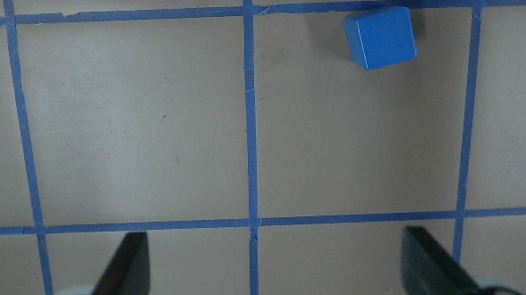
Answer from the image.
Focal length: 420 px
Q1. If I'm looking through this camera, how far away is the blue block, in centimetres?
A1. approximately 38.5 cm

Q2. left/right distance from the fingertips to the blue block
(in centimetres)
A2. right by 11.5 cm

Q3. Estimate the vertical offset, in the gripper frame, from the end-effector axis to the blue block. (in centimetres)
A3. up by 8.2 cm

